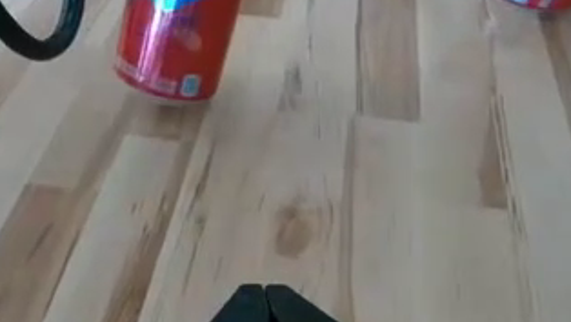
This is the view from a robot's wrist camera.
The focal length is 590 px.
Operator: Need depth of pixel [53, 244] from the camera.
A) 14.9 cm B) 29.2 cm C) 57.3 cm D) 7.6 cm
Robot: B
Operator: What's the depth of pixel [519, 168] in this frame?
A) 35.5 cm B) 60.2 cm
Robot: A
Operator: Find the depth of pixel [486, 110].
A) 12.1 cm B) 39.2 cm C) 21.8 cm
Robot: B
Operator: Pixel [368, 17] or pixel [182, 313], which one's closer?
A) pixel [182, 313] B) pixel [368, 17]
Robot: A
Operator: Need depth of pixel [164, 191] from the camera.
A) 15.0 cm B) 32.4 cm
Robot: B
Operator: How far away from the viewer does pixel [180, 119] sit?
A) 36.8 cm B) 19.1 cm
Robot: A
Operator: Please determine how far apart pixel [368, 17] and pixel [182, 313] are.
A) 28.4 cm B) 135.1 cm C) 61.9 cm
Robot: A
